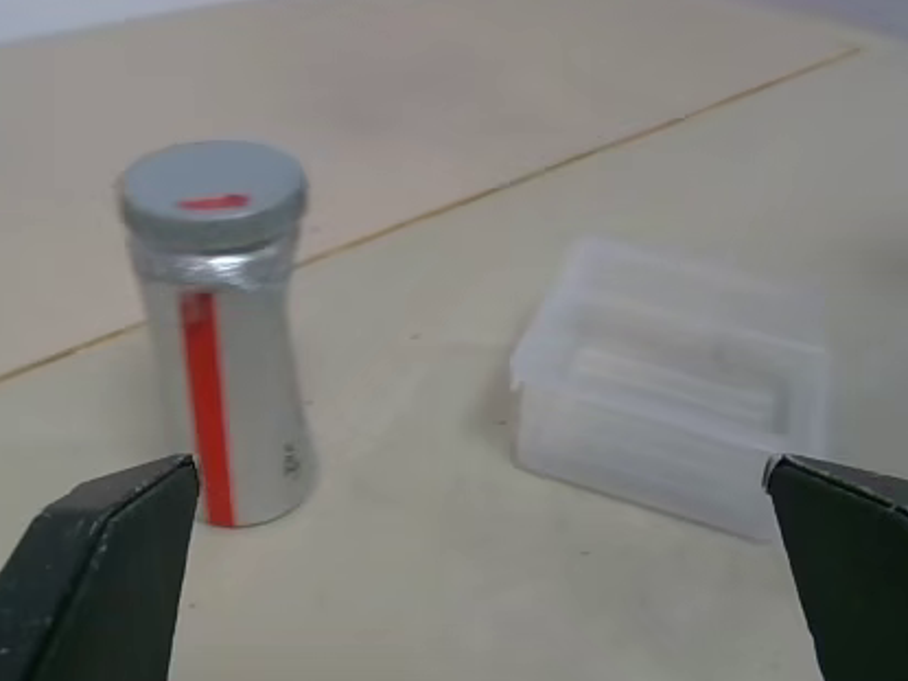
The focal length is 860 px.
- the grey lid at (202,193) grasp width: 0.048 m
